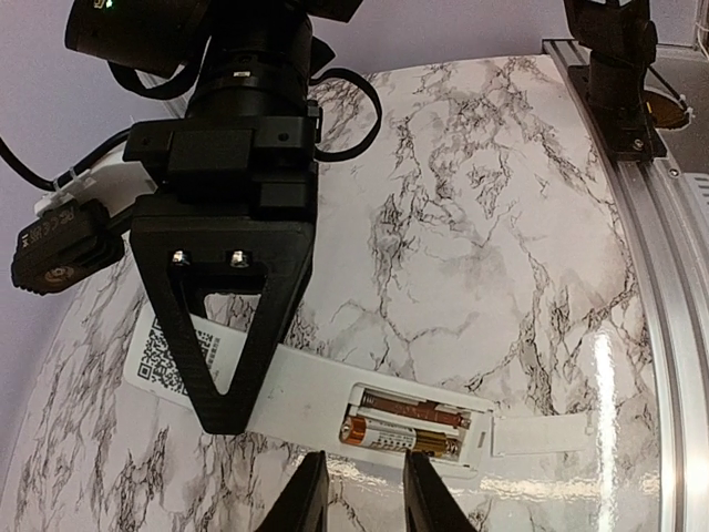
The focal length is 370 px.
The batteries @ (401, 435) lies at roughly 132 mm from the camera.
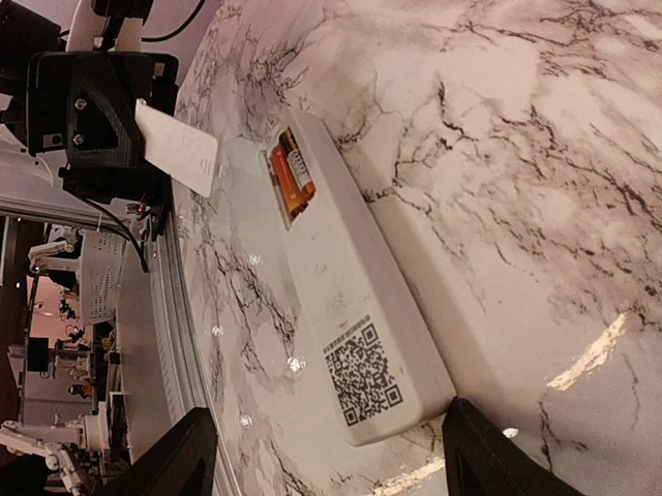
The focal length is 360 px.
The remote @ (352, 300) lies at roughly 111 mm from the camera.
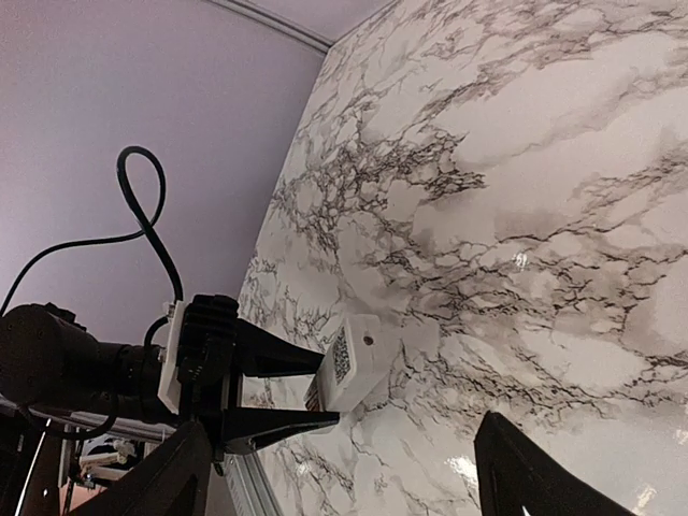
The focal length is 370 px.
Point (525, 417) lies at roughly 169 mm from the camera.
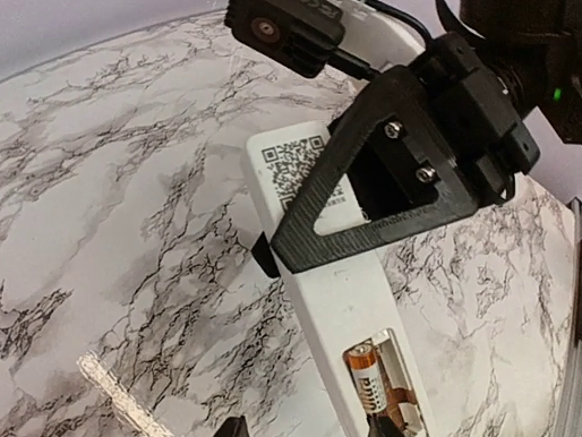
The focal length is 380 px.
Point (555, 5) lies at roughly 138 mm from the camera.
